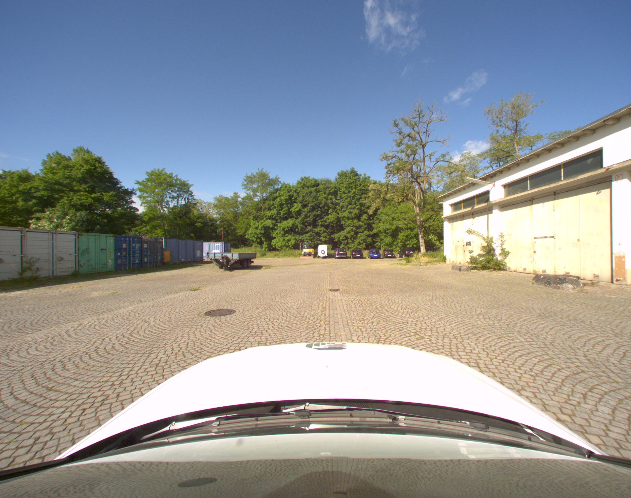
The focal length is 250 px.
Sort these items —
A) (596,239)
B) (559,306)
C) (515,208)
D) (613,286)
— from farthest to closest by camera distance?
(515,208) > (596,239) > (613,286) > (559,306)

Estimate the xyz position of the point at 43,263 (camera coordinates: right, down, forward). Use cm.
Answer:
(-1381, 74, 1290)

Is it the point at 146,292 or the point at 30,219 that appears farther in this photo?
the point at 30,219

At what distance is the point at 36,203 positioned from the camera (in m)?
30.9

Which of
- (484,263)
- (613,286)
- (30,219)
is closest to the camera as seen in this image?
(613,286)

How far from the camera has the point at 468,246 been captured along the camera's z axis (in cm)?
1704

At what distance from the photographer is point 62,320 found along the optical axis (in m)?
6.06

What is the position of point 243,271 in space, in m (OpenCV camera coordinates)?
(-5.47, 1.71, 18.78)

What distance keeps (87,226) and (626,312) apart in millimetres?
42490

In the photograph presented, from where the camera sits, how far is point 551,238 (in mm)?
10582

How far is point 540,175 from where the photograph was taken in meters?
11.1

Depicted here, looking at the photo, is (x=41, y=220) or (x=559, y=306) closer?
(x=559, y=306)

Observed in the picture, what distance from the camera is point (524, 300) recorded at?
6.31 m

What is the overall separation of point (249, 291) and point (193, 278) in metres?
6.76

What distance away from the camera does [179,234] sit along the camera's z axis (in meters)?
48.3

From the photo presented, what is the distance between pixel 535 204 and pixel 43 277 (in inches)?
963

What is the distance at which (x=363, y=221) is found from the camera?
170 feet

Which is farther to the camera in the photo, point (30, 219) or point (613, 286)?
point (30, 219)

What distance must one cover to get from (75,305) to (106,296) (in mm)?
1785

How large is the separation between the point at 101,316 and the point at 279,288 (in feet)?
17.5

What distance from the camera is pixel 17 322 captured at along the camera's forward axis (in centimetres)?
585

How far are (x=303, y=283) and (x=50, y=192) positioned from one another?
3871 cm

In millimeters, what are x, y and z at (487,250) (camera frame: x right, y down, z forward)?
(10555, 106, 14744)
